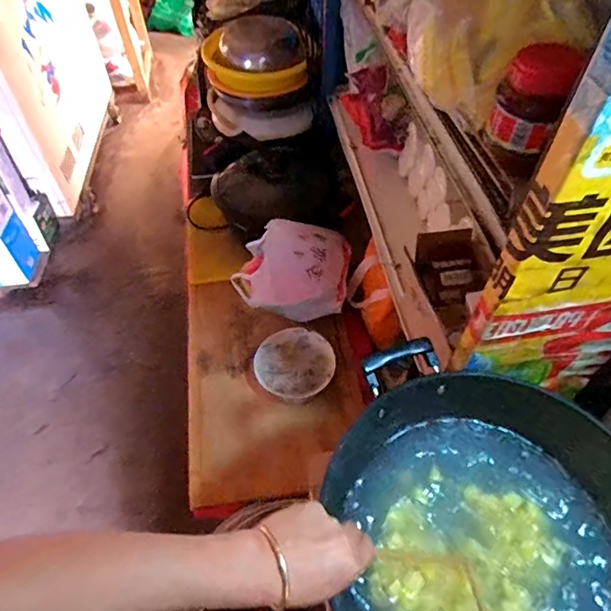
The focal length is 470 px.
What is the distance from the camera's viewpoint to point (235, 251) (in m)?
1.478

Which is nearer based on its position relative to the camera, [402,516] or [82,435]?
[402,516]

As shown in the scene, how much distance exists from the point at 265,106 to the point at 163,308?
0.942 metres

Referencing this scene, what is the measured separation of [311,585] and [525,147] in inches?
18.79

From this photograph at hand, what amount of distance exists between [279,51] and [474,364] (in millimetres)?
1184

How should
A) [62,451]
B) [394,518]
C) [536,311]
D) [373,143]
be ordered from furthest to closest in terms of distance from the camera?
[62,451] > [373,143] > [394,518] > [536,311]

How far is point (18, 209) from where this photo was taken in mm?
1950

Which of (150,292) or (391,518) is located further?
(150,292)

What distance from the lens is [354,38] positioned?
3.958ft

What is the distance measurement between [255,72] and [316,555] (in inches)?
54.48

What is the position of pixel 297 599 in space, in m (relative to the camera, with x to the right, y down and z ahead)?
(-0.006, 0.239, 0.379)

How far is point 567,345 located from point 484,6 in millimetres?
413

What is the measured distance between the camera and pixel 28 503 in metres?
1.700

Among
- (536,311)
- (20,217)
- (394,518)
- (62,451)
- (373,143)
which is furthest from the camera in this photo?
(20,217)

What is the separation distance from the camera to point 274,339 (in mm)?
1116

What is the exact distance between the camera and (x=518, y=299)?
1.613 ft

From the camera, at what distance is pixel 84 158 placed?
221.0cm

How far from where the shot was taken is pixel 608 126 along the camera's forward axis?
13.23 inches

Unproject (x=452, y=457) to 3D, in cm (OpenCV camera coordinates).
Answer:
(19.4, 20.1, 62.4)

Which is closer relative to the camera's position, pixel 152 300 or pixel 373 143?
pixel 373 143

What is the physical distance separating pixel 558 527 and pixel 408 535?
18.3 cm

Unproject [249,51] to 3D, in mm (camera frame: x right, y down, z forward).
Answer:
(-162, -731, 1367)

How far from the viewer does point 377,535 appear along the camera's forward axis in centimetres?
56.4
